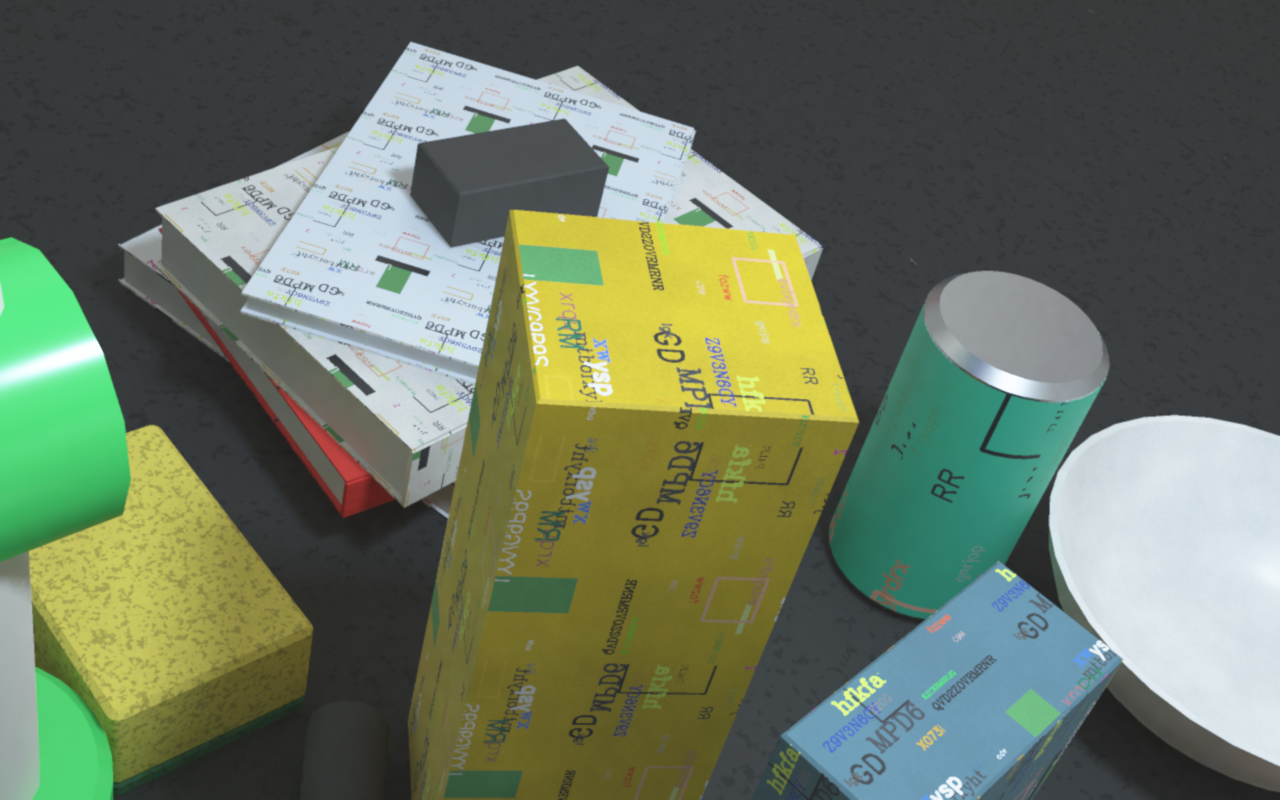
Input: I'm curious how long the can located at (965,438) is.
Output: 13.2 cm
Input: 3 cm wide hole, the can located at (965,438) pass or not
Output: no
